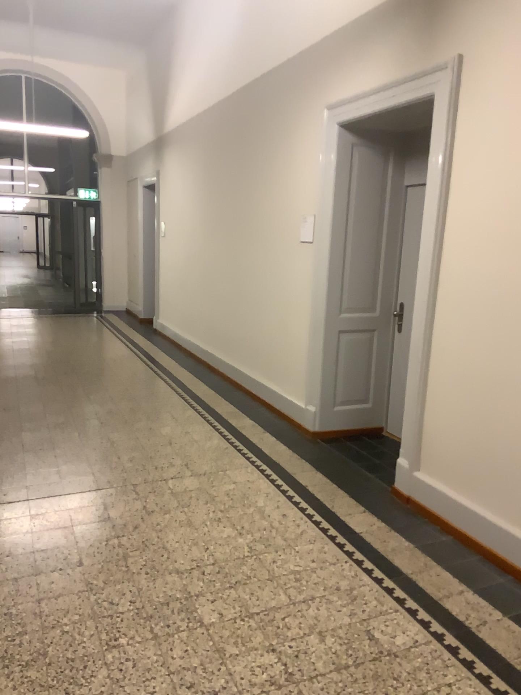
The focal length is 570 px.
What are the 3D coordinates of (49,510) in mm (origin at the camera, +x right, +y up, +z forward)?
(-1161, -940, 3164)

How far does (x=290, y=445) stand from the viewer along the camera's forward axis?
14.1 ft

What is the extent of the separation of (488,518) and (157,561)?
1.65 meters

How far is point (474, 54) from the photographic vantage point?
2.89 meters

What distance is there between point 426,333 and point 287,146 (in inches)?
89.2

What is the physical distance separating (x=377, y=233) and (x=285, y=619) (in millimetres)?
2974

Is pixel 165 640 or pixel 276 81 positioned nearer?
pixel 165 640

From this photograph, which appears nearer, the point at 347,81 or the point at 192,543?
the point at 192,543

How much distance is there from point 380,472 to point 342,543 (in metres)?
1.01

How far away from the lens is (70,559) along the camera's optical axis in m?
2.71

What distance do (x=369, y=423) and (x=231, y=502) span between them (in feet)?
5.68

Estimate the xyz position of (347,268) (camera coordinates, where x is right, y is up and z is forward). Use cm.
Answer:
(67, 54, 437)

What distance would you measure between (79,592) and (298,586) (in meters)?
0.96

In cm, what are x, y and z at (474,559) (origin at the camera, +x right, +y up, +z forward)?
(106, -107, 281)

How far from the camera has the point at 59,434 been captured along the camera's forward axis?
14.2 ft

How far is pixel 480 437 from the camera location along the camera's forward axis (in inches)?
117

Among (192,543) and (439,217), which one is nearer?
(192,543)

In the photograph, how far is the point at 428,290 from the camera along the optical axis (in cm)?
327

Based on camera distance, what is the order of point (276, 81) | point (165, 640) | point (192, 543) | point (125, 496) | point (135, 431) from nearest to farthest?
point (165, 640)
point (192, 543)
point (125, 496)
point (135, 431)
point (276, 81)

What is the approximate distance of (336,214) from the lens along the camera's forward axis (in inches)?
167

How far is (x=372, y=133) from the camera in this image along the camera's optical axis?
4.20m

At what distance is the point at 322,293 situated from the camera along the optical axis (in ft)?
14.3

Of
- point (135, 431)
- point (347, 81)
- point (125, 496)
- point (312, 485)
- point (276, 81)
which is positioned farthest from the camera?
point (276, 81)
